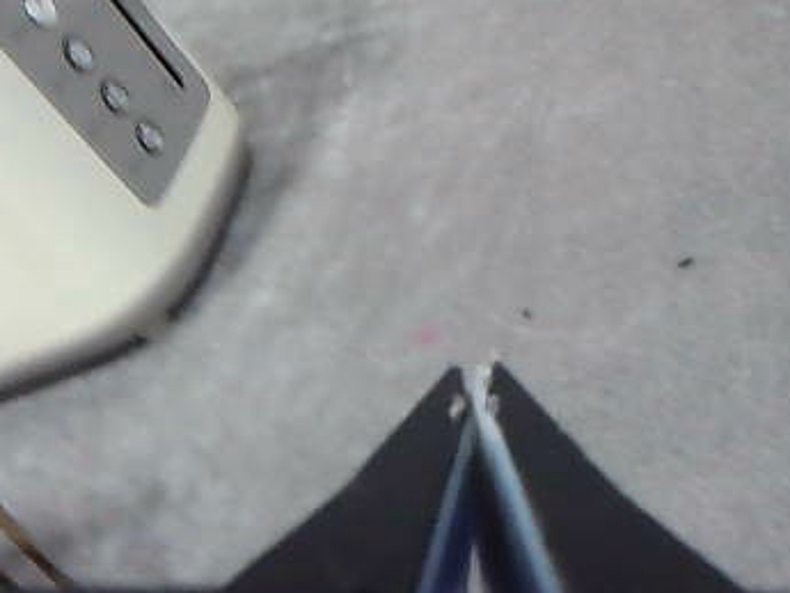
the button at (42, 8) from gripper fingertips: 31 centimetres
